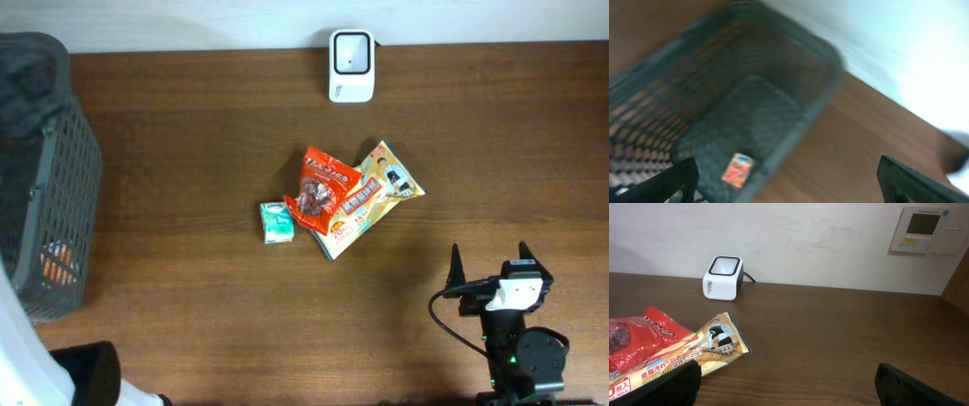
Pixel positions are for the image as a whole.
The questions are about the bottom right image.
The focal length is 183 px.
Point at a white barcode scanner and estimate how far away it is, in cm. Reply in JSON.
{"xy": [723, 277], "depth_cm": 47.8}
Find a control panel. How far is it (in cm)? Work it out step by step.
Location: (924, 230)
Endpoints: (897, 228), (943, 231)
Apparent span = √((943 - 897)² + (231 - 228)²) = 46 px
Actual span ≈ 14.5 cm
Distance = focal length · actual span / apparent span = 183 · 14.5 / 46 = 57.7 cm
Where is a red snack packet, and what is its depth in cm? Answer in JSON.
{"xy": [637, 335], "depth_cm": 27.6}
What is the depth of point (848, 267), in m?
0.611
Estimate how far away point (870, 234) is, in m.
0.561
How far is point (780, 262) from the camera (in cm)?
60.1
